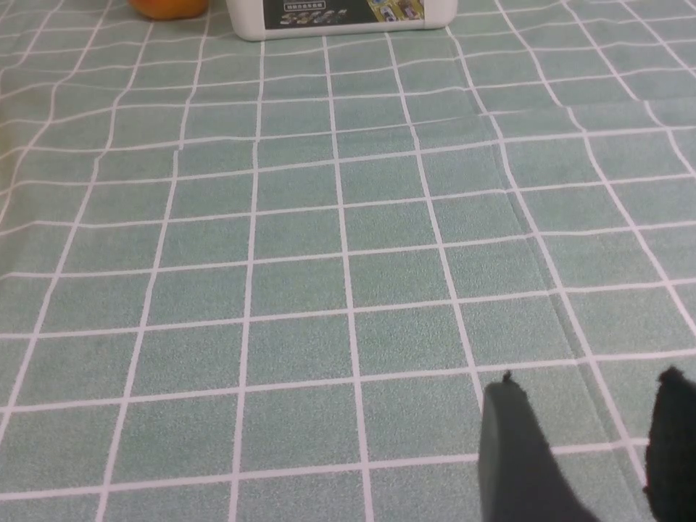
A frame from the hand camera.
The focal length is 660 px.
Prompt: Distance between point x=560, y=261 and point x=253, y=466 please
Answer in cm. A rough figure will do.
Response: About 16 cm.

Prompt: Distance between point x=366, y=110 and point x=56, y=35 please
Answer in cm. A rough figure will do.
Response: About 29 cm.

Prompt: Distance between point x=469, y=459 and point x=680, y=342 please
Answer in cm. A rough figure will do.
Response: About 10 cm.

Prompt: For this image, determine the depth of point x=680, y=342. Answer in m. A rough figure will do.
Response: The camera is 0.25 m from point x=680, y=342.

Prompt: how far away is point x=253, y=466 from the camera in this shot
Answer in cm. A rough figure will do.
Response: About 22 cm from the camera.

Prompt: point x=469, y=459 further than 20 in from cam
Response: nope

